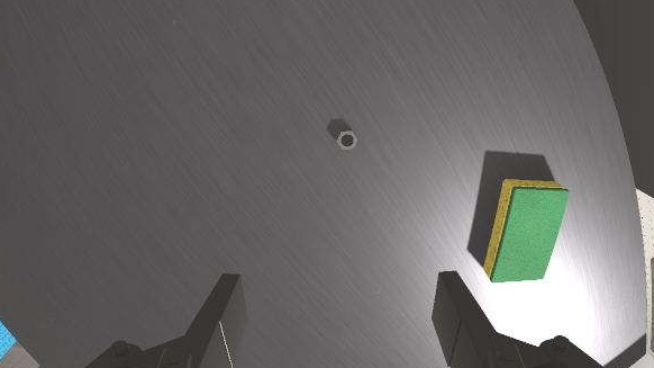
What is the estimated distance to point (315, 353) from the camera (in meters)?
0.39

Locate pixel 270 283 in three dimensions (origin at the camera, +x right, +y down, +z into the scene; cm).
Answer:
(-6.1, 10.6, 35.9)

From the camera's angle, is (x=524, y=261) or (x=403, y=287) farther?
(x=403, y=287)

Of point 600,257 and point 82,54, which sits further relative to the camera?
point 600,257

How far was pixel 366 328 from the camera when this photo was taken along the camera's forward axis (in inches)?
14.81

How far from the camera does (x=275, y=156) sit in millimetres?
311

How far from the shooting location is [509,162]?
303 mm

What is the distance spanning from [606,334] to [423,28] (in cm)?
53.1

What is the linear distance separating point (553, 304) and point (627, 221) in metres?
0.14

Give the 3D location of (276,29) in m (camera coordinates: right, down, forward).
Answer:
(-0.043, -0.131, 0.273)

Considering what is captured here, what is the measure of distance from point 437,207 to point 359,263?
0.10m

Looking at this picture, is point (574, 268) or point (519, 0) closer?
point (519, 0)

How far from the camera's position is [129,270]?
0.37 metres

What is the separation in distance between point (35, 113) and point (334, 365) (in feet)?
1.58

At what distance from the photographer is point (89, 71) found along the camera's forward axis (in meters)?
0.29

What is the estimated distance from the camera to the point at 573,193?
31.1 centimetres

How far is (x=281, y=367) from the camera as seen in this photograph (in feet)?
1.33
